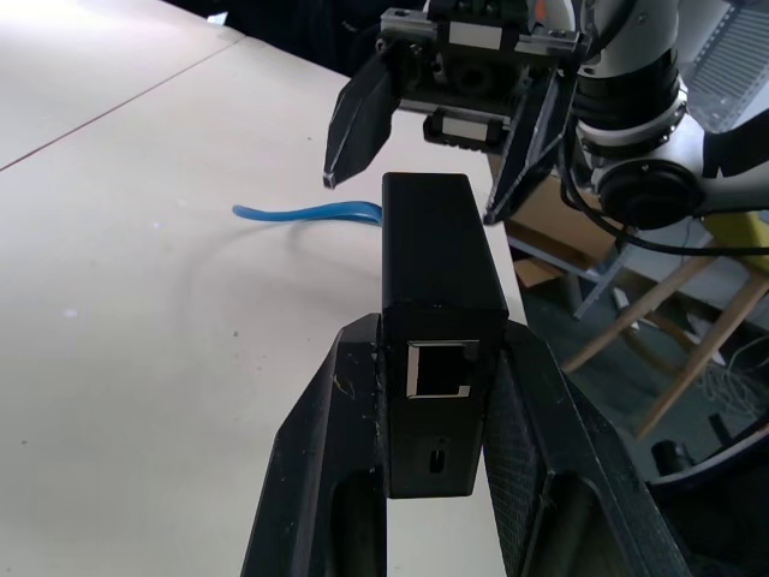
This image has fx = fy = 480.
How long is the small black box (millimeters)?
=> 76 millimetres
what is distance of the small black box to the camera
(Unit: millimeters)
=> 78 millimetres
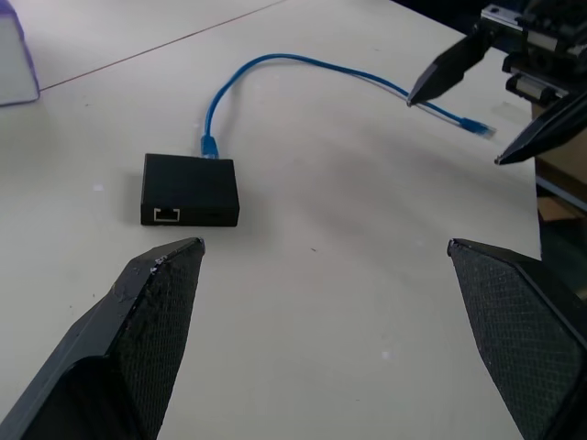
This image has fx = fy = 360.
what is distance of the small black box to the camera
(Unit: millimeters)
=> 209 millimetres
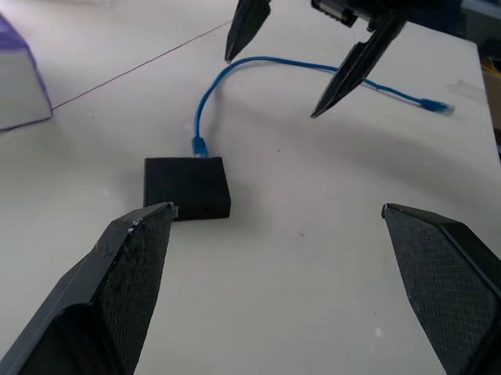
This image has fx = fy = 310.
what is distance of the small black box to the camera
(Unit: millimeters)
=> 205 millimetres
